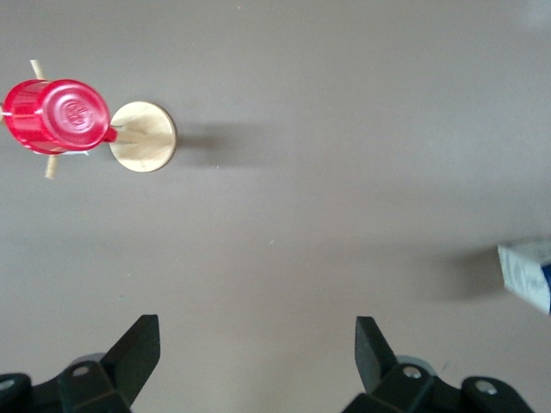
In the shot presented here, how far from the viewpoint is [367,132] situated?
0.551 meters

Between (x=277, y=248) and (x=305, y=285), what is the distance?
83mm

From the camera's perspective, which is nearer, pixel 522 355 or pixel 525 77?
pixel 525 77

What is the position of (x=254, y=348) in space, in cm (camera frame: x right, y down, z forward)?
(-4.5, 26.0, 62.6)

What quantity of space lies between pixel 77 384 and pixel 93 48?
64.5 cm

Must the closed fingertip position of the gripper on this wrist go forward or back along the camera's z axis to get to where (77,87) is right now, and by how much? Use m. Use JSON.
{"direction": "forward", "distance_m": 0.140}

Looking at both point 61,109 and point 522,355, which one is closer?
point 61,109

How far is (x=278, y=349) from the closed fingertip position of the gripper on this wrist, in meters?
0.498

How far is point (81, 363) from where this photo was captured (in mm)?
109

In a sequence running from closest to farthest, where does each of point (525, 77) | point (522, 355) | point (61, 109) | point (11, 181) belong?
point (61, 109) → point (525, 77) → point (522, 355) → point (11, 181)

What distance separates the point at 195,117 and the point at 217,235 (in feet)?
0.693

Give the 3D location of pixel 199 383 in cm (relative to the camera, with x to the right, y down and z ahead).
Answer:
(-15.4, 33.9, 64.9)

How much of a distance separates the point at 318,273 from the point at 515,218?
13.31 inches

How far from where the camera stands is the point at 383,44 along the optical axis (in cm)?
53.0

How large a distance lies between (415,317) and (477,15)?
0.501 m

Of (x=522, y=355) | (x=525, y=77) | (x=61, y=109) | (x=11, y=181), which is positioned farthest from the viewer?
(x=11, y=181)

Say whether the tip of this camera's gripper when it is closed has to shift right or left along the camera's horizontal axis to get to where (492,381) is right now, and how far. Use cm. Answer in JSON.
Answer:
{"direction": "right", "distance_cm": 7.3}

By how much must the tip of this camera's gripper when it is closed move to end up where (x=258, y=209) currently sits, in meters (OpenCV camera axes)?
(-0.024, -0.063, 0.425)

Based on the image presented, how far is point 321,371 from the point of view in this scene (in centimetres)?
61.8

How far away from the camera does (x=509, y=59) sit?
0.513 metres

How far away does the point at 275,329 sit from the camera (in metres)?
0.617

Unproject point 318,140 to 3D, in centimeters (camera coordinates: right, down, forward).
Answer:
(6.7, -11.7, 56.1)

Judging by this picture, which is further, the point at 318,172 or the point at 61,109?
the point at 318,172

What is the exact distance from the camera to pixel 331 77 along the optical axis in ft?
1.789

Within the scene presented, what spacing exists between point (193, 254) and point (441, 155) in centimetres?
46.2

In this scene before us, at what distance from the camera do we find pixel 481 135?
1.746ft

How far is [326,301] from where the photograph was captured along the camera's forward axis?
599 millimetres
